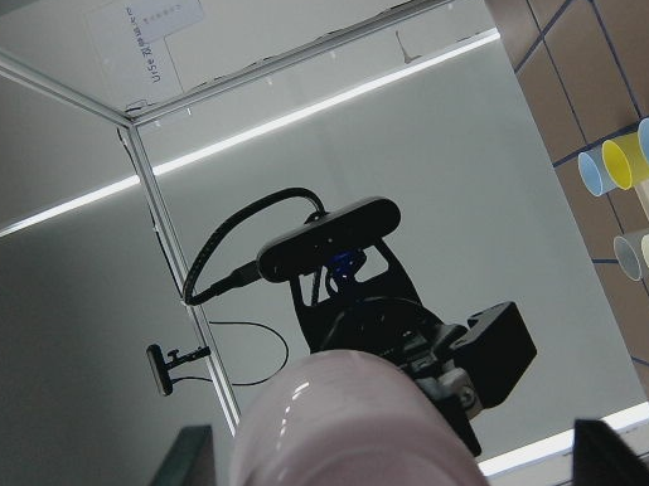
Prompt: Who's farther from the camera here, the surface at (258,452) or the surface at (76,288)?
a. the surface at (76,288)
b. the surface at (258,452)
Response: a

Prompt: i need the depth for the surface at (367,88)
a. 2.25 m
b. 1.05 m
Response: a

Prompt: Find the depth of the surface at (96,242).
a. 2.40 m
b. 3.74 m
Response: a

